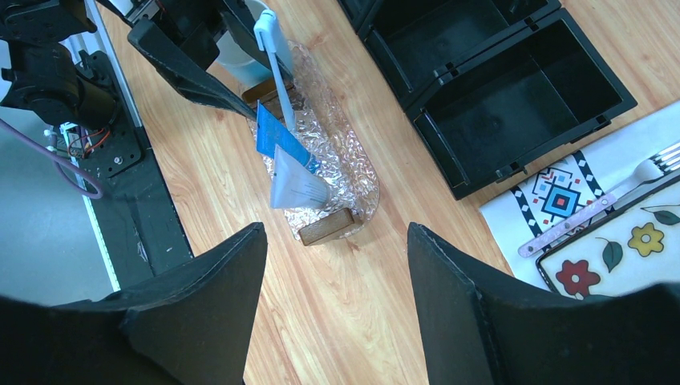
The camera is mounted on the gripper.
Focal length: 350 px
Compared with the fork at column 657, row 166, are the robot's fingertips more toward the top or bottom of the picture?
The robot's fingertips are nearer the bottom of the picture than the fork at column 657, row 166.
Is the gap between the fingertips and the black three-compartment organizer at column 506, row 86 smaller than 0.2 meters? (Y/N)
N
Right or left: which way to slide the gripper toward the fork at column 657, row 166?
Confirmed: right.
